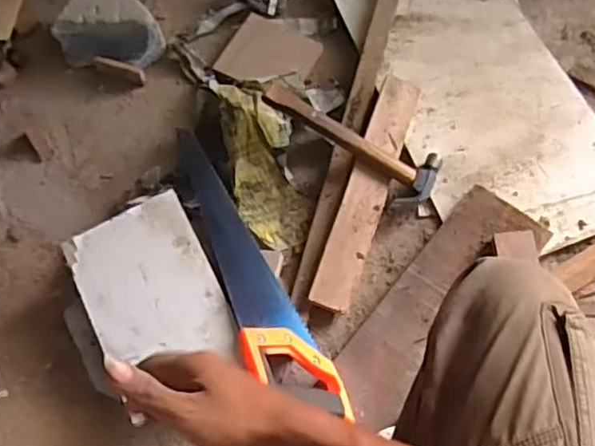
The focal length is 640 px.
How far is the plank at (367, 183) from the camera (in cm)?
84.7
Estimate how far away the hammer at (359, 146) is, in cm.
83.7
